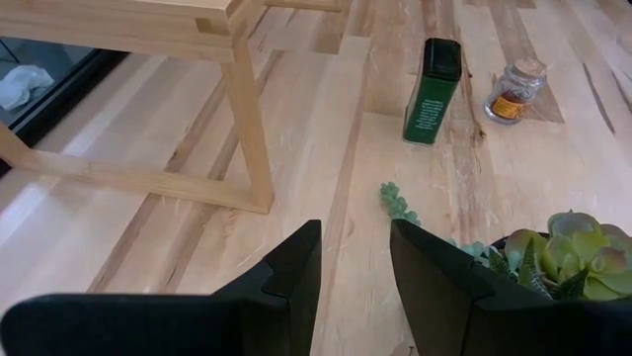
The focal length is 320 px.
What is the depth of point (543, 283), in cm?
15.8
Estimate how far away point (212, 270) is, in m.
0.246
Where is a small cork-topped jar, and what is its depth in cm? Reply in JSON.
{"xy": [518, 85], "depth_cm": 31.6}
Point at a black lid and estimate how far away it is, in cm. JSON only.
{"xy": [441, 49], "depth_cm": 28.5}
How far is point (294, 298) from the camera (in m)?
0.063
